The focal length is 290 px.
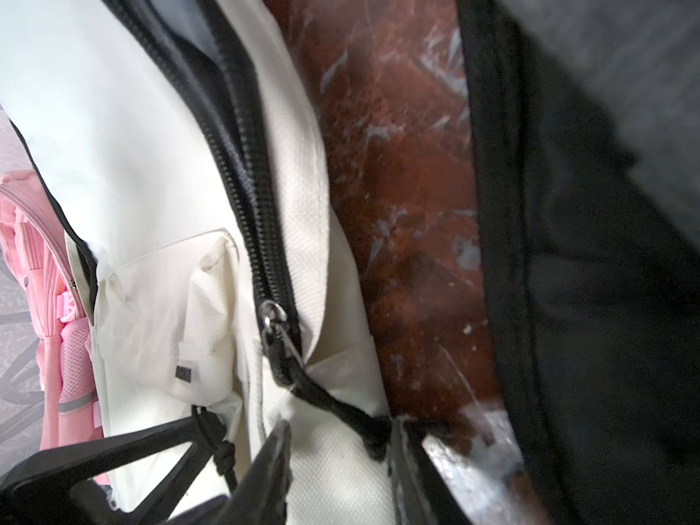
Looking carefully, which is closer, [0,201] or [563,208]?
[563,208]

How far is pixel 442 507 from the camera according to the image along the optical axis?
62mm

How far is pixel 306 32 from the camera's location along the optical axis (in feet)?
0.348

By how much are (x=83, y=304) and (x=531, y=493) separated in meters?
0.420

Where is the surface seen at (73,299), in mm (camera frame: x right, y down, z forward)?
(-332, 41, 340)

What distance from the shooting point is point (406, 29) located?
0.277ft

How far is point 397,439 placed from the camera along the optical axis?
0.280 ft

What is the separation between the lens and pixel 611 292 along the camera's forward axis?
5.9 centimetres

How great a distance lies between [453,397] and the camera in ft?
0.299

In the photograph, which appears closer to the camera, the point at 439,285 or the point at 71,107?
the point at 439,285

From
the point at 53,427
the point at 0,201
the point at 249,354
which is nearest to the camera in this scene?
the point at 249,354

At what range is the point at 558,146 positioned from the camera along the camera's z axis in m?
0.063

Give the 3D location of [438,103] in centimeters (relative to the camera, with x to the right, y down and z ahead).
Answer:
(2.4, -4.1, 8.2)

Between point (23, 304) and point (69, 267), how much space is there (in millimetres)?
488

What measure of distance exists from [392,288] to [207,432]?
120 mm

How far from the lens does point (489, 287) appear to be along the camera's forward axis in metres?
0.077

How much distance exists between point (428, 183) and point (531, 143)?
0.027m

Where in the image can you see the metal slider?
[275, 318]
